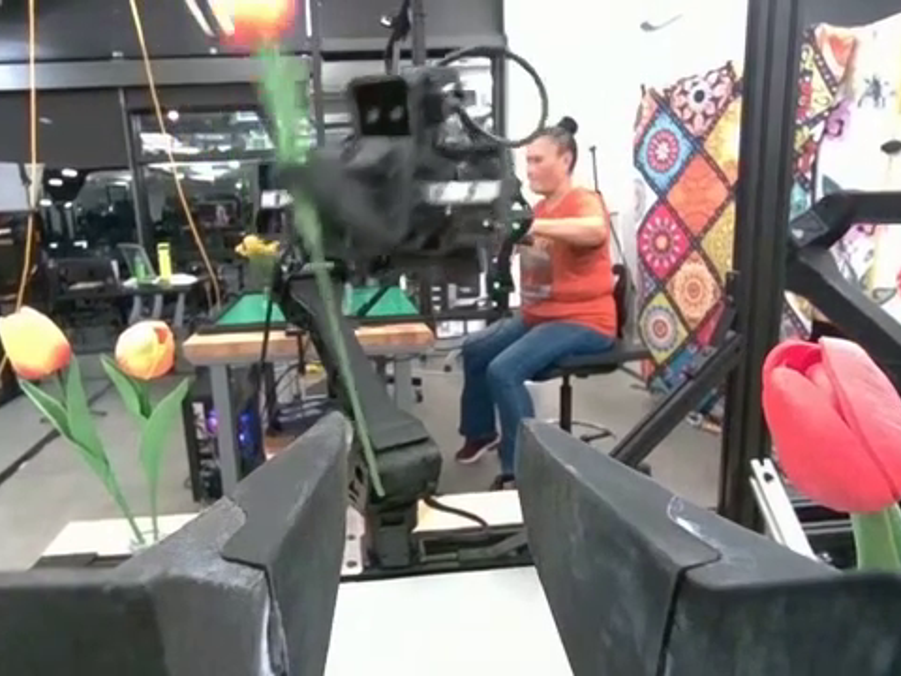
How deep is the pink-red tulip located at (843, 430) relative to the fingertips, in the gripper's pointing direction?
[a] 66 mm [b] 39 mm [c] 114 mm
[b]
Quick one: fingertip distance to the green leaf located at (130, 391)?
[a] 137 mm [b] 86 mm [c] 219 mm [d] 350 mm
[d]
Does the TCP fall short of the orange tulip located at (38, 348) after 100 mm along its heading?
[a] Yes [b] No
[a]
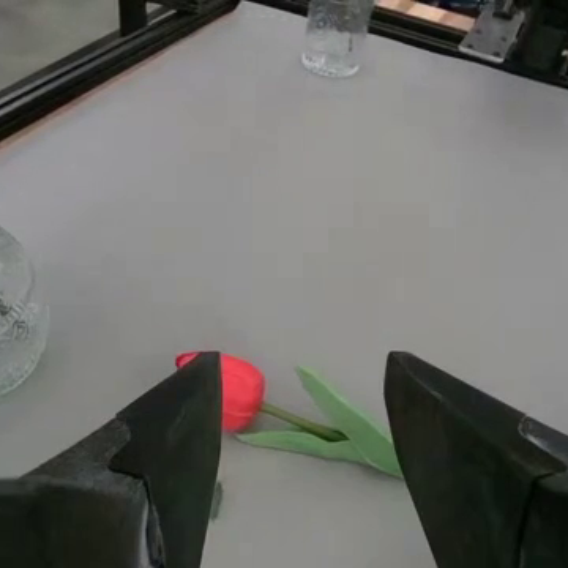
How deep is the green leaf located at (373, 444) relative to the fingertips, in the gripper's pointing direction?
[a] 207 mm [b] 58 mm [c] 392 mm [d] 110 mm
[d]
